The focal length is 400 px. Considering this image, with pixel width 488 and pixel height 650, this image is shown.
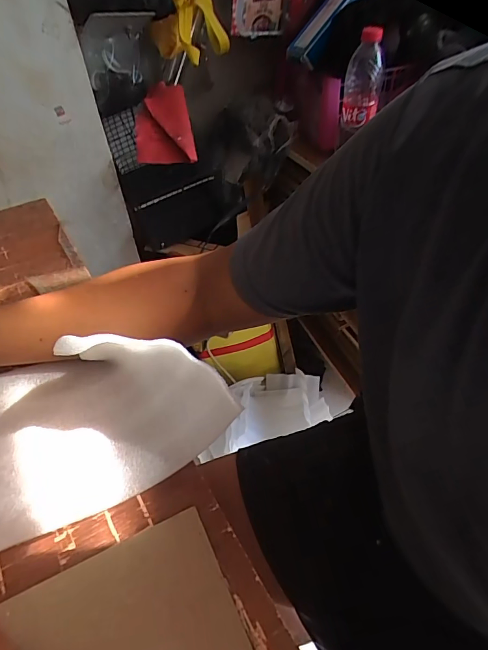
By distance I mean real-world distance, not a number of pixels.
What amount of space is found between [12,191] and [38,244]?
30.1 cm

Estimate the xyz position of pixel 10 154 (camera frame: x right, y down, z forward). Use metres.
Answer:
(-0.396, -0.290, 0.687)

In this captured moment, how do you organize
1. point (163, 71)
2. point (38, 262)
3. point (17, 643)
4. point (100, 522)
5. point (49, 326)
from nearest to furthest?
point (17, 643), point (100, 522), point (49, 326), point (38, 262), point (163, 71)

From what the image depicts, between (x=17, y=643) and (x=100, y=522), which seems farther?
(x=100, y=522)

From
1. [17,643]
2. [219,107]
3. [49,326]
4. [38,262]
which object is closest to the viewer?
[17,643]

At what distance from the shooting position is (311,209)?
12.20 inches

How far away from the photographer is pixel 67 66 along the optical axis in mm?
642

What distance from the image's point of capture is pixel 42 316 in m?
0.374

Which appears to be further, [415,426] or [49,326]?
[49,326]

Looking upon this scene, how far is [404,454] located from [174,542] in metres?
0.197

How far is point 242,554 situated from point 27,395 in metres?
0.242

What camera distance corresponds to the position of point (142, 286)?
0.398 meters

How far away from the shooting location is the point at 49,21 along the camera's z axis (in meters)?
0.580

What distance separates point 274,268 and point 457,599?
1.086 feet

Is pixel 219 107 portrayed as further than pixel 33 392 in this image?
Yes

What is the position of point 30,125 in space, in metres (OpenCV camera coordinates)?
(-0.356, -0.333, 0.674)

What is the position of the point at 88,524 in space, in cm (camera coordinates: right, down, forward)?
(-12.6, 16.2, 32.8)

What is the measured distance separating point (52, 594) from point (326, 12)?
94.4 centimetres

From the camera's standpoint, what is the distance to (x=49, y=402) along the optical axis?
1.261 feet

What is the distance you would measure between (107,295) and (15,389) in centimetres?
12.5

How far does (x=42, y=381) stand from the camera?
39.6 cm

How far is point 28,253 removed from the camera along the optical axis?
50.9 centimetres

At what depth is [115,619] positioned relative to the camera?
286mm
